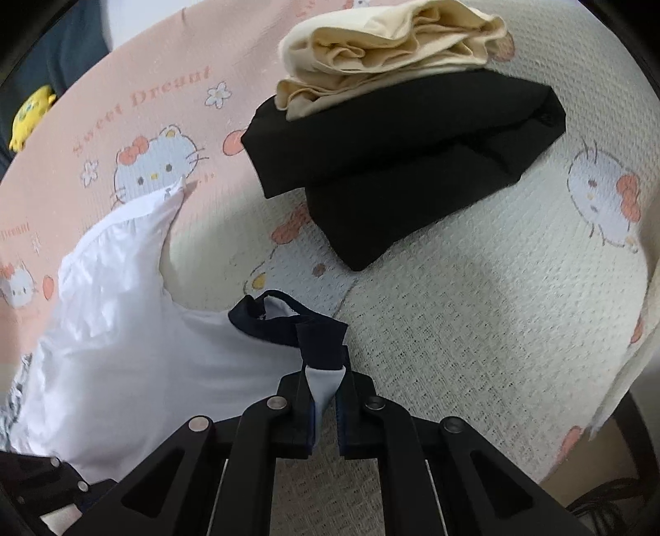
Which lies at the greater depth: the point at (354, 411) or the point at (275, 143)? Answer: point at (275, 143)
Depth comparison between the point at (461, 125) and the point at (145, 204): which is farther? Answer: point at (145, 204)
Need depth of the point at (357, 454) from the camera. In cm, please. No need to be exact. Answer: 7
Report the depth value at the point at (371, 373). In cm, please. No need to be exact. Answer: 12
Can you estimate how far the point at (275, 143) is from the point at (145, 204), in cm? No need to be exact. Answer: 33
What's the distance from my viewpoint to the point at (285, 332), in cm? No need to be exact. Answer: 13
